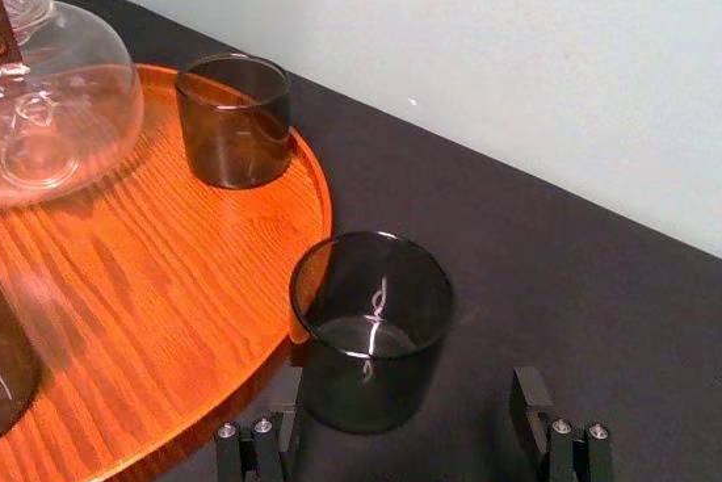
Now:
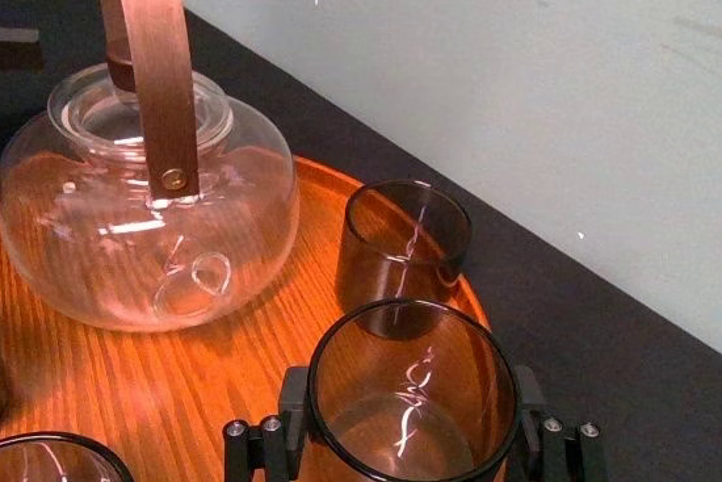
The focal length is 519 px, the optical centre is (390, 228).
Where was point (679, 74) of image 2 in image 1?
out of view
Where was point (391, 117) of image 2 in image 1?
[241, 30]
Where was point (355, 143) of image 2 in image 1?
[209, 57]
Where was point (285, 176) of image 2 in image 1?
[118, 61]
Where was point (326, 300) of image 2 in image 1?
[181, 172]
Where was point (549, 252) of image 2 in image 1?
[388, 120]
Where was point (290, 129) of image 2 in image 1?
[145, 51]
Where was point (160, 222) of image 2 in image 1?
out of view
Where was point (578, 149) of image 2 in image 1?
[393, 22]
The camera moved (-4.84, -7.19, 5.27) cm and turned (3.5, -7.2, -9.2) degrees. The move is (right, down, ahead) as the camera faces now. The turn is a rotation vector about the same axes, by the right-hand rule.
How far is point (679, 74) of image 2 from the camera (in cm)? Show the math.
Same point in image 1: out of view, so can't triangulate
Estimated depth ≈ 27.8 cm
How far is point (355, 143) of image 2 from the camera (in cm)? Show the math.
Same point in image 1: (209, 57)
Lens distortion: small
Without the rotation = (209, 57) rotated by (-3.5, 7.2, 9.2) degrees = (307, 76)
Parallax in y = 76 − 143 = -67 px
Pixels from centre = 76 − 228 = -152 px
Depth = (focal length × move down − pixels from centre × move ahead) / parallax = (519 × (-7.19) − (-152) × 5.27) / (-67) = (-3731.61 − (-801.04)) / (-67) = -2930.57 / (-67) = 43.7 cm
